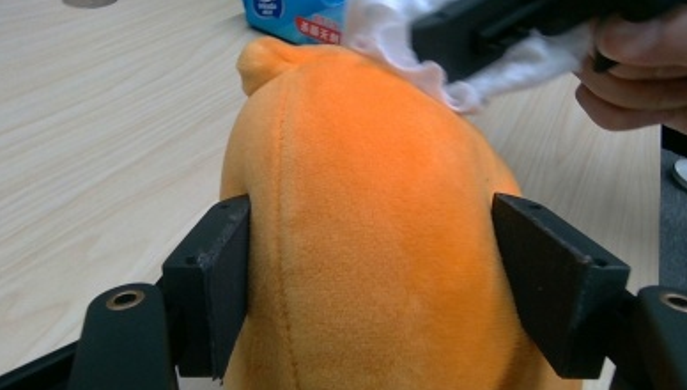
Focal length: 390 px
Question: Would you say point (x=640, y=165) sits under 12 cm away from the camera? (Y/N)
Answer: N.

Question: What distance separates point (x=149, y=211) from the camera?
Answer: 20.5 cm.

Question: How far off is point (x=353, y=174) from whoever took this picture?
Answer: 8.2 cm.

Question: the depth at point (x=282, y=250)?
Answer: 7.9 cm.

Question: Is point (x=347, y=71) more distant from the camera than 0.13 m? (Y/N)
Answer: N.

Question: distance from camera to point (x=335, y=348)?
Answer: 7.4 cm.

